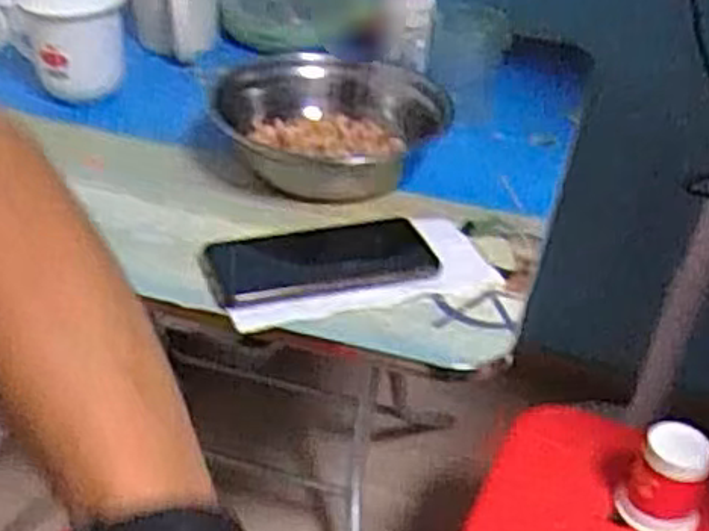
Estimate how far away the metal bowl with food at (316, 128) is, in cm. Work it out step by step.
Edge pixels: (210, 115), (452, 115)
Actual size ≈ 20.3 cm
Size in the image = 452 − 210 = 242 px
Focal length ≈ 930 px
Distance from the camera = focal length × actual size / size in the image = 930 × 20.3 / 242 = 78.0 cm
